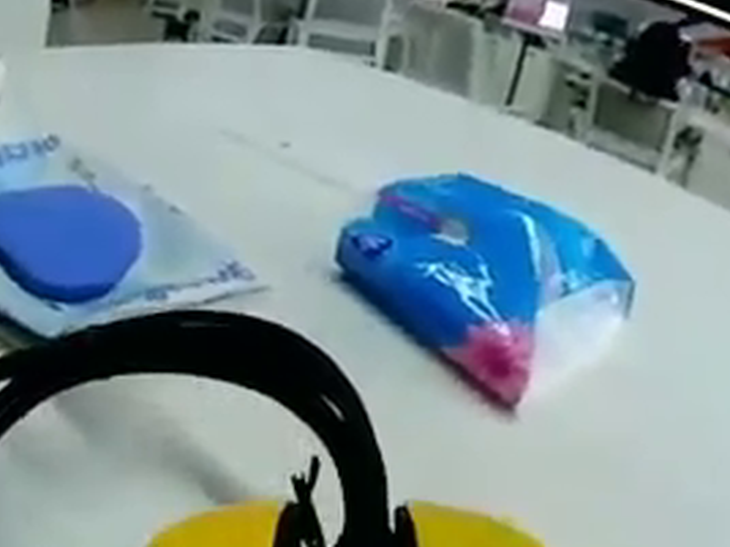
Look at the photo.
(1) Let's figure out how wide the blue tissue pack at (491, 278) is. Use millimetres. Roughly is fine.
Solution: 90
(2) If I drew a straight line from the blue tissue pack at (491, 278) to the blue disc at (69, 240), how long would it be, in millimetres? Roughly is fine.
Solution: 204
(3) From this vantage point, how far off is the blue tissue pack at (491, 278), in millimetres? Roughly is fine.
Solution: 266
